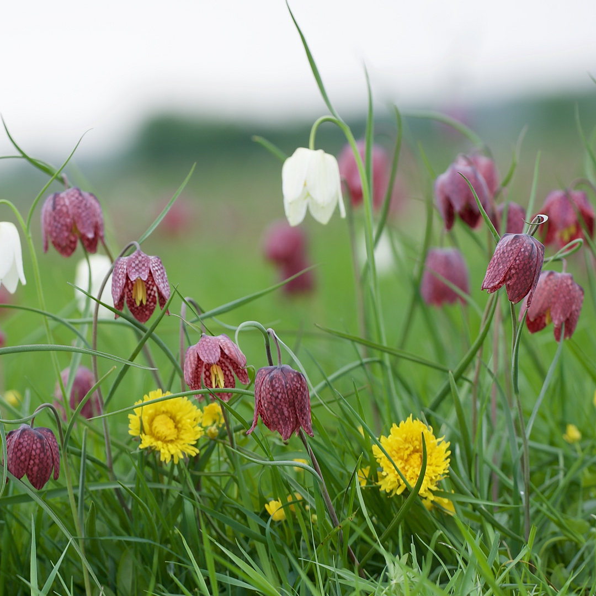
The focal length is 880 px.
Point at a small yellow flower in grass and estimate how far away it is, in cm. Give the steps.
Location: (411, 462)
Opposite edges: (392, 426), (447, 511)
Size in the image = √((447 − 392)² + (511 − 426)²) = 101 px
True size ≈ 5.4 cm
Distance = focal length × true size ÷ size in the image = 880 × 5.4 ÷ 101 = 47.0 cm
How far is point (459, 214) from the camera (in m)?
0.53
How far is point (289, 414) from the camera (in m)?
0.41
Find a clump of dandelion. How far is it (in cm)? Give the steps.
Location: (166, 426)
Opposite edges: (133, 409), (196, 441)
Size in the image = √((196 − 133)² + (441 − 409)²) = 71 px
True size ≈ 3.7 cm
Distance = focal length × true size ÷ size in the image = 880 × 3.7 ÷ 71 = 45.9 cm
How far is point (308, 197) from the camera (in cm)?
52.4
